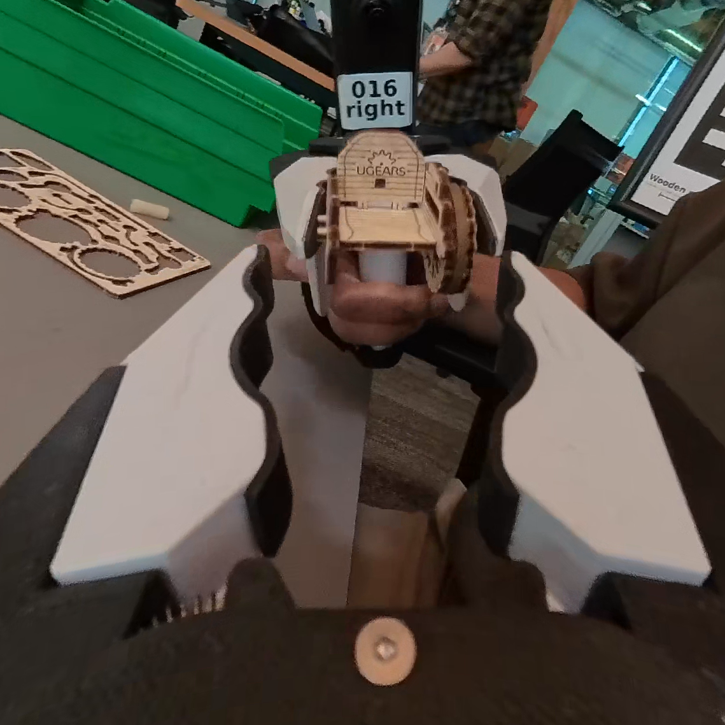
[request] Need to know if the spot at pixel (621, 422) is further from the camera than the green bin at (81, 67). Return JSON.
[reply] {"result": false}
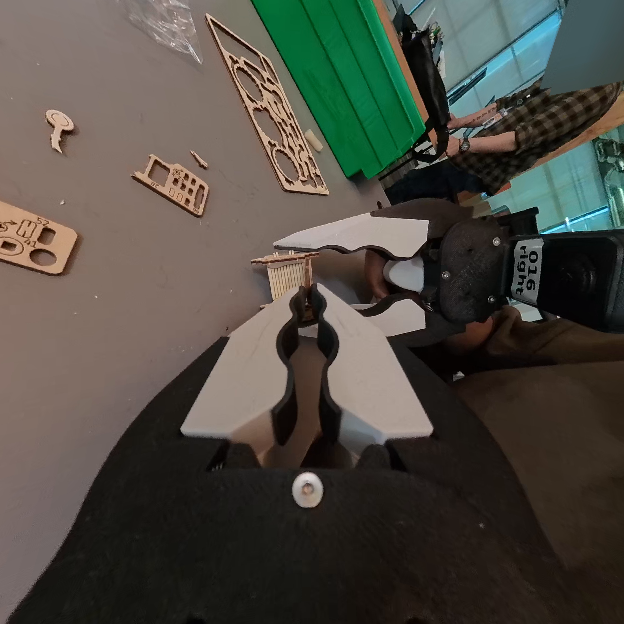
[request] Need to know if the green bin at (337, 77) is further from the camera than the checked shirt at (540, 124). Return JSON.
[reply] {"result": false}
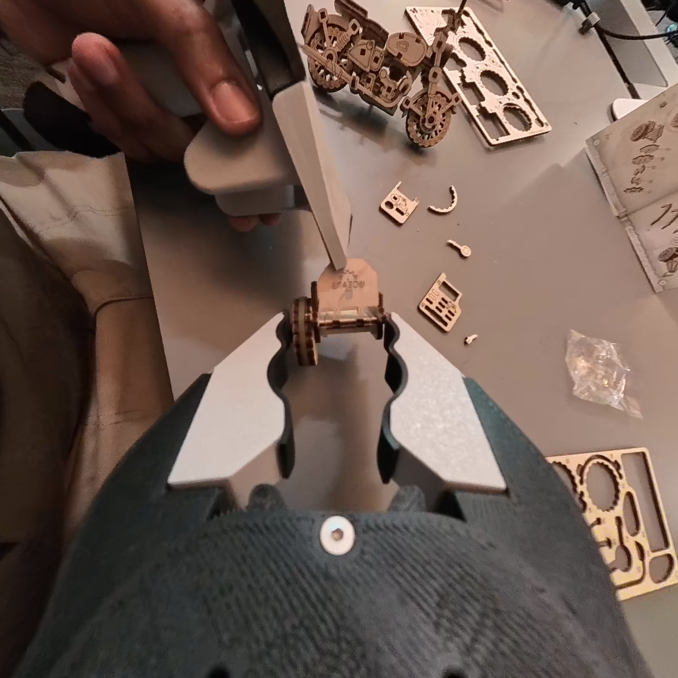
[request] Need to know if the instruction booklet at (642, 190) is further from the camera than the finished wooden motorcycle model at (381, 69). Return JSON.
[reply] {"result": true}
